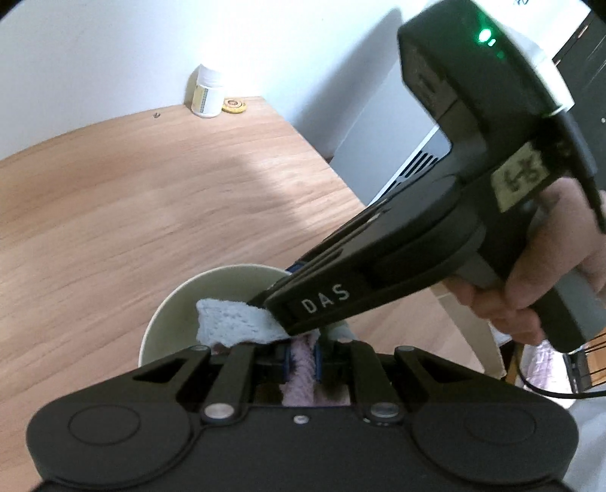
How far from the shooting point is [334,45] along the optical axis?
1.172ft

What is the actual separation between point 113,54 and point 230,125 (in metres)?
0.18

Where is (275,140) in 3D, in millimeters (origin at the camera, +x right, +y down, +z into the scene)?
(-38, -148, 331)

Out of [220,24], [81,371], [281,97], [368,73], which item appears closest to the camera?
[81,371]

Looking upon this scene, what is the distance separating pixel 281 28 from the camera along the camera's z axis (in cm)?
28.2

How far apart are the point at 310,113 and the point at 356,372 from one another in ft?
1.67

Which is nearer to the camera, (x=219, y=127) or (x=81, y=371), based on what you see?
(x=81, y=371)

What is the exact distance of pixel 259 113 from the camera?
35.3 centimetres

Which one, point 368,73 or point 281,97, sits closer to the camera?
point 281,97

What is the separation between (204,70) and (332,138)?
39.4cm

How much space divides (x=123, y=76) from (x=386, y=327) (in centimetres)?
38.2

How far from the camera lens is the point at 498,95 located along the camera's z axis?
0.213 ft

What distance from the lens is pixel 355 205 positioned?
1.068 feet

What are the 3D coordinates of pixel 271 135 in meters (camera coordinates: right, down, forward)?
(-0.043, -0.158, 0.336)

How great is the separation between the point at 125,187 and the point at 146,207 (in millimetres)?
33

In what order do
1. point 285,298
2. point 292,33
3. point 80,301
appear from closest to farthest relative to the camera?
point 285,298 → point 80,301 → point 292,33

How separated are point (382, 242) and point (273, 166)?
25.7cm

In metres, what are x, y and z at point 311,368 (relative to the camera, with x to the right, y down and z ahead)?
(0.002, 0.044, 0.106)

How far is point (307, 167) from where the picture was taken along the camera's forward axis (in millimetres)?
329

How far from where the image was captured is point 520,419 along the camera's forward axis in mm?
43

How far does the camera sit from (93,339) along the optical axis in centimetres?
14.6

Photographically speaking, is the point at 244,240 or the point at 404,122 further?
the point at 404,122

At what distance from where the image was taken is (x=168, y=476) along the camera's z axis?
0.111ft
